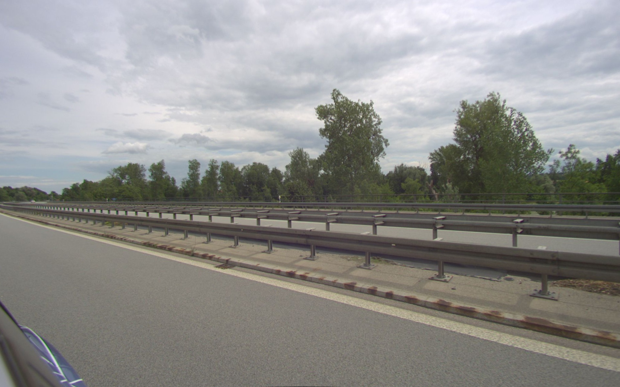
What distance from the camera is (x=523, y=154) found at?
4898 centimetres

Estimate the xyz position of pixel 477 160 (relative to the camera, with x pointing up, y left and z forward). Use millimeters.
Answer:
(5682, -31140, 58208)

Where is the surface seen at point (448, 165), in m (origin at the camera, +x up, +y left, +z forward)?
(4.88, -27.01, 60.81)

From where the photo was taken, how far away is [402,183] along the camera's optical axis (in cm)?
7942

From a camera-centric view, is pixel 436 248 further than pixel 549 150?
No

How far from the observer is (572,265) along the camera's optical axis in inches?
149

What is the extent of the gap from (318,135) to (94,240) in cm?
5087

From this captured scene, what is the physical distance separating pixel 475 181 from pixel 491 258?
203 ft

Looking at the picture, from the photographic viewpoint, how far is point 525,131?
4304 centimetres

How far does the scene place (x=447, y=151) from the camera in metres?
59.5

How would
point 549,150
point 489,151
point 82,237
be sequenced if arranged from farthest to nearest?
point 489,151
point 549,150
point 82,237

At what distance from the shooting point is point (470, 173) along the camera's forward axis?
59.0 m

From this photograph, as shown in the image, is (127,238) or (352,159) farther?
(352,159)

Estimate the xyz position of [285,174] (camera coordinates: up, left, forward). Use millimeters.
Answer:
(3080, 3473, 57795)

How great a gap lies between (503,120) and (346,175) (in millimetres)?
23247

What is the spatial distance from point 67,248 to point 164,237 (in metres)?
2.75

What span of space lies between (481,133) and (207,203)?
48757mm

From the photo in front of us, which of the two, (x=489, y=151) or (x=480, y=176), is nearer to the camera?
(x=480, y=176)

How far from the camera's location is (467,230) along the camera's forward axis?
6.28 m

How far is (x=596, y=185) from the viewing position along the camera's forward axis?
45190mm

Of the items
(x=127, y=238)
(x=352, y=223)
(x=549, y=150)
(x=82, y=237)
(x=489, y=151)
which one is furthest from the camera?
(x=489, y=151)

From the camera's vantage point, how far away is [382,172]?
193ft

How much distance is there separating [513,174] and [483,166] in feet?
19.4
